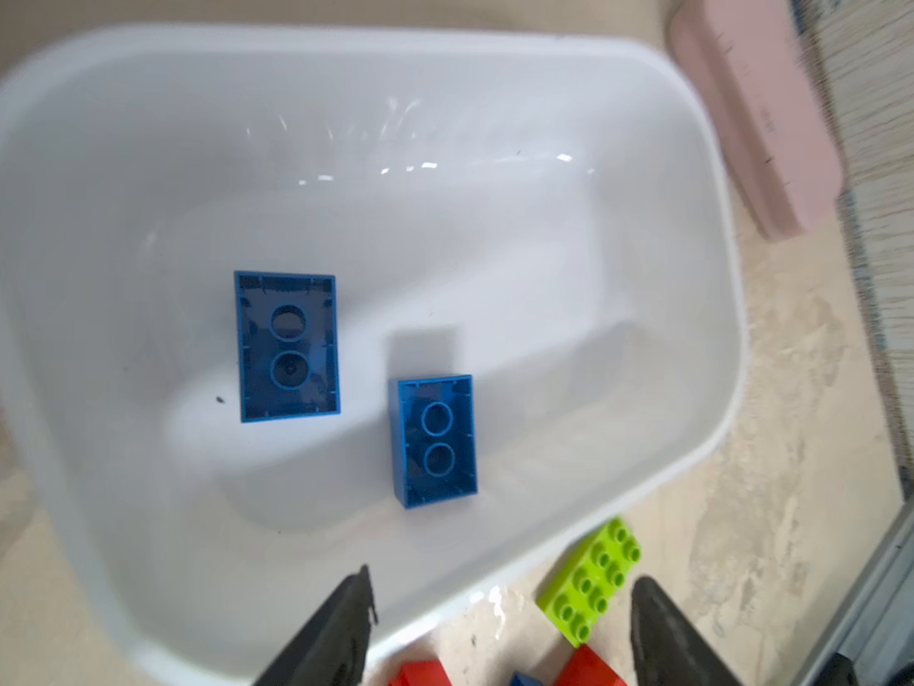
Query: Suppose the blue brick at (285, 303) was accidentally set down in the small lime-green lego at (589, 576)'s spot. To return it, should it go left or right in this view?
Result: Left.
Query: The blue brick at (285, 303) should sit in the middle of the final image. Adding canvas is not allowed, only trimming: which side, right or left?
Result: Right.
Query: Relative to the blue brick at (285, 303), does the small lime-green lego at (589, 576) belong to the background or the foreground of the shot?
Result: The background.
